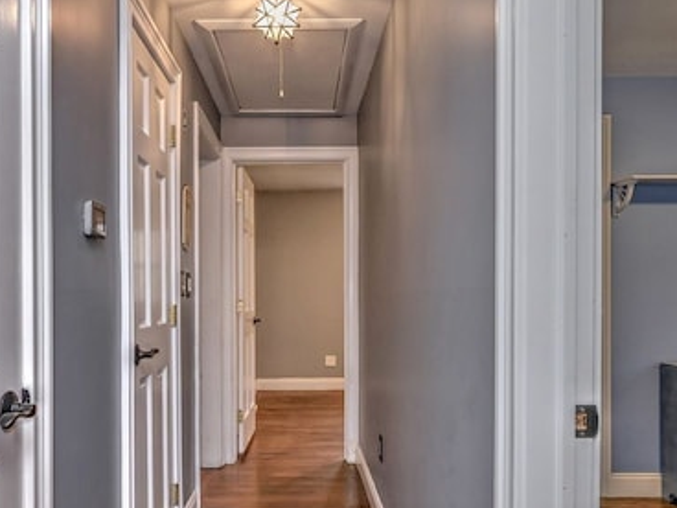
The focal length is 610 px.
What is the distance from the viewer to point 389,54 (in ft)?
8.97

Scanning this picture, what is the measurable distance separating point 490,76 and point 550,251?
1.40 ft

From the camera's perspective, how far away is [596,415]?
3.32 feet

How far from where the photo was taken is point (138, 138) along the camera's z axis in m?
2.09

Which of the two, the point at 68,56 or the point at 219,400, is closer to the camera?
the point at 68,56

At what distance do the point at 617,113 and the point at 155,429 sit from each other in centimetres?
287

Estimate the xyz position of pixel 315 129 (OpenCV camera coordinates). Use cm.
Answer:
(-14, -79, 397)

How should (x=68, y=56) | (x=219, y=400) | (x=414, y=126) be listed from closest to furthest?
(x=68, y=56) → (x=414, y=126) → (x=219, y=400)

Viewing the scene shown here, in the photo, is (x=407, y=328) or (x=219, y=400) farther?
(x=219, y=400)

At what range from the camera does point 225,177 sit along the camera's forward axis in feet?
12.7

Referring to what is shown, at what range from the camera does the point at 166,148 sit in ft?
8.28

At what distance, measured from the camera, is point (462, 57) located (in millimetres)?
1506

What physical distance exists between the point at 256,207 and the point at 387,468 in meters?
4.72

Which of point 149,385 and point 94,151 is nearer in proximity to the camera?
point 94,151

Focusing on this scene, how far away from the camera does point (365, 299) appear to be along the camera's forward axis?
3.54 metres

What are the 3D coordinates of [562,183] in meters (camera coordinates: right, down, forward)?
(0.38, -0.12, 1.03)

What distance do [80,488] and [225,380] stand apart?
2.29 m

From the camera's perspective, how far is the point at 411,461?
209 cm

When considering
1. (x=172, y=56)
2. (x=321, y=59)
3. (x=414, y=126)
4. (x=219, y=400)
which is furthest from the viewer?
(x=219, y=400)

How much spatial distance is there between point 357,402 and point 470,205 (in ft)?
8.88

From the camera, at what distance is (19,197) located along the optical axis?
1241 millimetres

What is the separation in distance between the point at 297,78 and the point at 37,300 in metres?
2.30

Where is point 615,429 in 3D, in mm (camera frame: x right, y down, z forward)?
(1525, 969, 3224)
